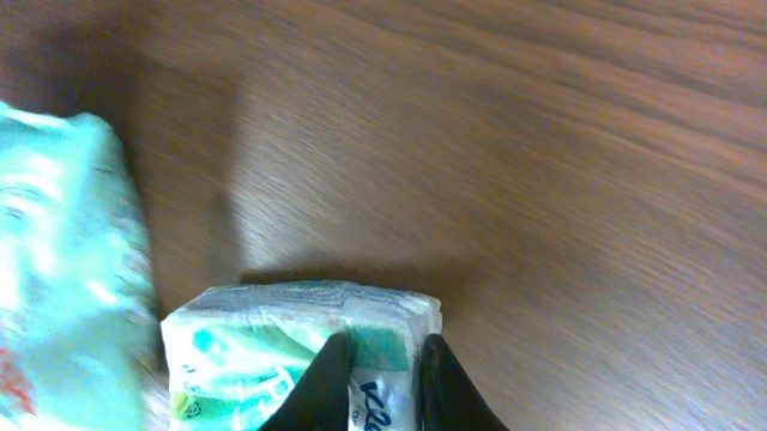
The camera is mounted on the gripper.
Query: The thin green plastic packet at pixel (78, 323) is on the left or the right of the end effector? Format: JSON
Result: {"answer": "left"}
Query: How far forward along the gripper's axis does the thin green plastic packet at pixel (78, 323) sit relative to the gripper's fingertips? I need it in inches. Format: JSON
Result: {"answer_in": 0.9}
